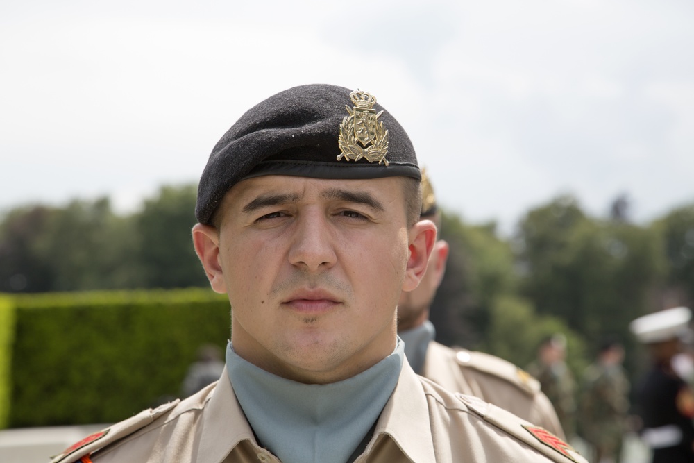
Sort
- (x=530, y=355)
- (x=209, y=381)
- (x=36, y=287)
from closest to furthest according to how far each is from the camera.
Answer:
(x=209, y=381)
(x=530, y=355)
(x=36, y=287)

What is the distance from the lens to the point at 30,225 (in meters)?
60.4

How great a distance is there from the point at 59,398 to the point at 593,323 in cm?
3286

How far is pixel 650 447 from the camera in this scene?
8.20m

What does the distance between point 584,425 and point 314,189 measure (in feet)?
40.3

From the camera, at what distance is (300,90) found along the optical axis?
6.81 feet

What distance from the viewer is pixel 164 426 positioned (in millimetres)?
2082

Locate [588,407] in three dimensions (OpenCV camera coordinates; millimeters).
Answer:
(3833, 2793, 12992)

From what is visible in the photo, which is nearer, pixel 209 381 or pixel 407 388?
pixel 407 388

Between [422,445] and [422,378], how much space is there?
0.34 m

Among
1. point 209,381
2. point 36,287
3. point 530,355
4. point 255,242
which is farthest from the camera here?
point 36,287

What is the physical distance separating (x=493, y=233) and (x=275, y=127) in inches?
2566

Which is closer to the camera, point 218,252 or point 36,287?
point 218,252

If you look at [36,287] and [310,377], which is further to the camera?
[36,287]

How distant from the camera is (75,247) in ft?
196

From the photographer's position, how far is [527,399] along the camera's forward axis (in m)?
3.68

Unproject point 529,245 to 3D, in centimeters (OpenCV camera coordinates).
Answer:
(1214, 92, 5462)

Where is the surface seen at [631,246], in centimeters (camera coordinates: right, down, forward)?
(1633, 88, 4700)

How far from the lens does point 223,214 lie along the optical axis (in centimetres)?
202

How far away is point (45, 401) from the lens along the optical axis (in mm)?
18359

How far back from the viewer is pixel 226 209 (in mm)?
2006

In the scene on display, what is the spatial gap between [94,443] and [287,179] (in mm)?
839

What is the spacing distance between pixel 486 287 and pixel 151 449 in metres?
52.5
